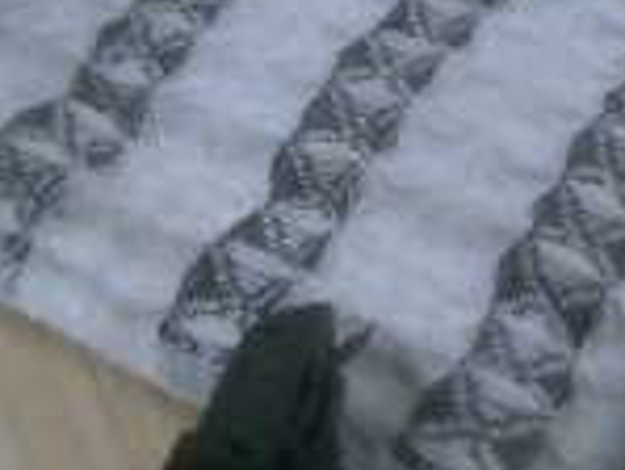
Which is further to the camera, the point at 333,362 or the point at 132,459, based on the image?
the point at 132,459

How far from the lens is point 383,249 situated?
114 mm

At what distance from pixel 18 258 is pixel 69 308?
0.010m

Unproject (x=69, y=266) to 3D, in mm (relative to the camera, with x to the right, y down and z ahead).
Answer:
(-30, 4, 120)

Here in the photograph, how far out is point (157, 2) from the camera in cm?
14.1

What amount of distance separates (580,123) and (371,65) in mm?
30

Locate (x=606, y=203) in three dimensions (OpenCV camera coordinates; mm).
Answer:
(38, -4, 114)

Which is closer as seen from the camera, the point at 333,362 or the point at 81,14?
the point at 333,362

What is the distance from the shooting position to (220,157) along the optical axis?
0.410 ft

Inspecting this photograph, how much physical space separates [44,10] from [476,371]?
0.086 m

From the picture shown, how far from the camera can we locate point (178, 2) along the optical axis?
0.140 m

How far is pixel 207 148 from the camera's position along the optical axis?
0.413 ft

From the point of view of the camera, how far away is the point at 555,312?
10.7cm

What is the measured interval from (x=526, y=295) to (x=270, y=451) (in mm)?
50

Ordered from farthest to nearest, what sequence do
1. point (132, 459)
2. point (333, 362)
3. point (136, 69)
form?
point (136, 69) → point (132, 459) → point (333, 362)

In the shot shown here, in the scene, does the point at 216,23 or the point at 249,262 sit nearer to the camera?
the point at 249,262

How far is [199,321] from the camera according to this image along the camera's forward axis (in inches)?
4.43

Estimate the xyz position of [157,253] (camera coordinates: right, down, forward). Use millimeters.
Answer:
(-19, 3, 118)

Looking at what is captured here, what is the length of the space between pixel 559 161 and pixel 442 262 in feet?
0.071

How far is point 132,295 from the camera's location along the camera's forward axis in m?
0.116

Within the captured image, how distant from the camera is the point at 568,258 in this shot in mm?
110

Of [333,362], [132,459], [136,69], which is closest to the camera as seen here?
[333,362]

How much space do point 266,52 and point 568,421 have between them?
0.221 ft
